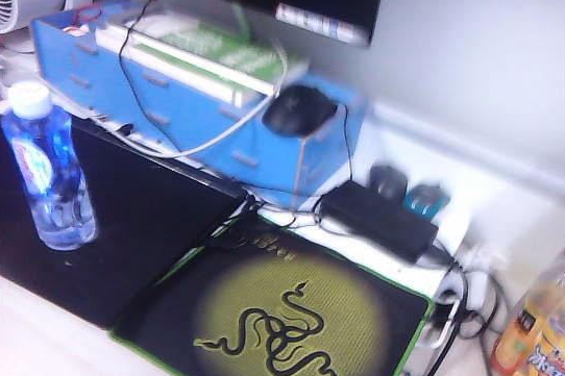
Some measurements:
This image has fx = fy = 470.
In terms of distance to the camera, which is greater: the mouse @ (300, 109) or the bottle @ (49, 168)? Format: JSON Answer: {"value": "mouse"}
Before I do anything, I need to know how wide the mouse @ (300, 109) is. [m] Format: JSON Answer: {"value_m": 0.066}
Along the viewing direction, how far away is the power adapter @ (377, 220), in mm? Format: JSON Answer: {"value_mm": 650}
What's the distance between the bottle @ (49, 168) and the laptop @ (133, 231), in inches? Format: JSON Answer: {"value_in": 5.2}
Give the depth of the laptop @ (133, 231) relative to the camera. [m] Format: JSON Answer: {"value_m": 0.559}
